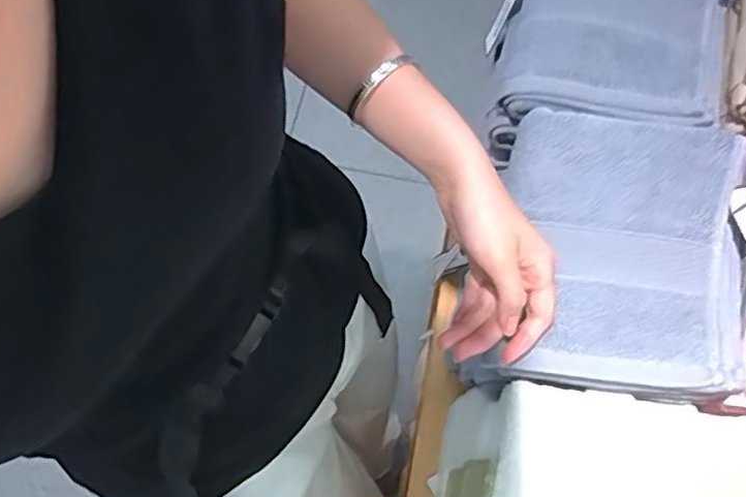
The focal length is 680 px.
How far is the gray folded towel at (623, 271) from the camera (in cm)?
48.9
